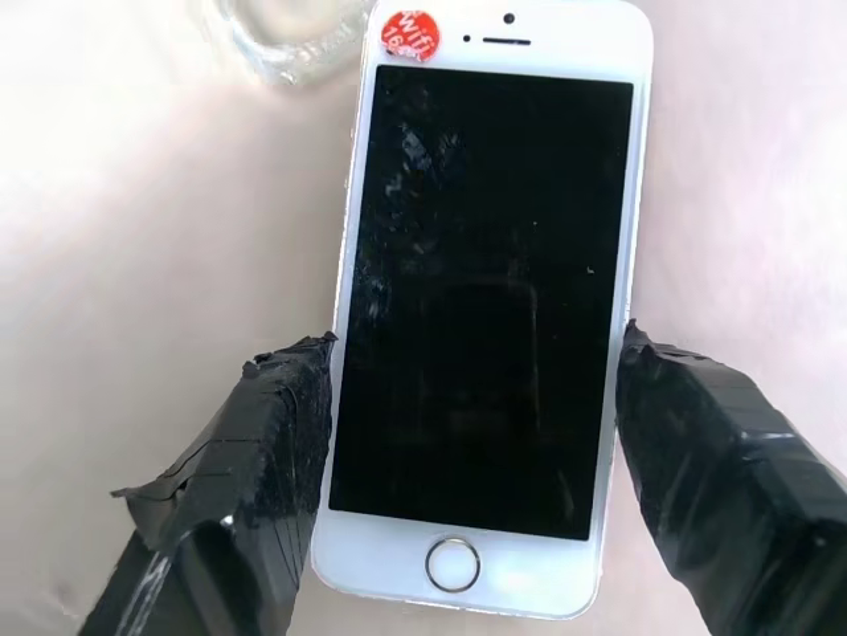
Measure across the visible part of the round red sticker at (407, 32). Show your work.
Physical size: about 1.1 cm
Edge pixels: (386, 26), (438, 41)
Size in the image = sqrt((438 - 386)^2 + (41 - 26)^2) = 54 px
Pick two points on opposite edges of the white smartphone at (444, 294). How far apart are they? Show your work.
Physical size: about 5.4 cm
Edge pixels: (338, 283), (626, 314)
Size in the image = sqrt((626 - 338)^2 + (314 - 283)^2) = 290 px
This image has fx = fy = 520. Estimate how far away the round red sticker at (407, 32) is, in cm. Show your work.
Distance = focal length * physical size / size in the image = 520 * 1.1 / 54 = 10.6 cm
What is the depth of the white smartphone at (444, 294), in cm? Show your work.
Distance = focal length * physical size / size in the image = 520 * 5.4 / 290 = 9.7 cm
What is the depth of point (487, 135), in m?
0.10
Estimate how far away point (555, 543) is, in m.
0.09
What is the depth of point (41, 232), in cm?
11.7
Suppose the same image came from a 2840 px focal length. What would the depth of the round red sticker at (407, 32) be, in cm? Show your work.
Distance = focal length * physical size / size in the image = 2840 * 1.1 / 54 = 57.9 cm
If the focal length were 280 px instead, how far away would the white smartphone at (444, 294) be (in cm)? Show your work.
Distance = focal length * physical size / size in the image = 280 * 5.4 / 290 = 5.2 cm
